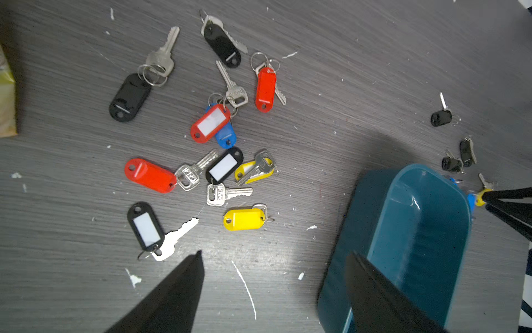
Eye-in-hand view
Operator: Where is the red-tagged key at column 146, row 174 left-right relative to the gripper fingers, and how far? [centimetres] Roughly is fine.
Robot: 12 centimetres to the left to line up with the red-tagged key at column 146, row 174.
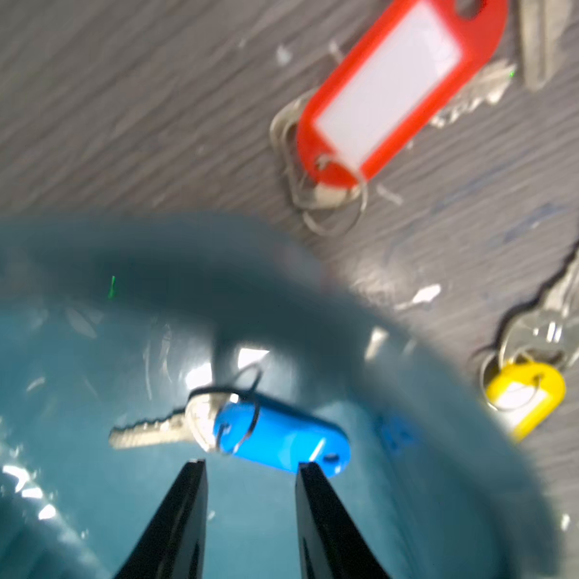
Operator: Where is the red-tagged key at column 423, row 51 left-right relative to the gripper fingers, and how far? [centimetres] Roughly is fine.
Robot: 3 centimetres to the right to line up with the red-tagged key at column 423, row 51.
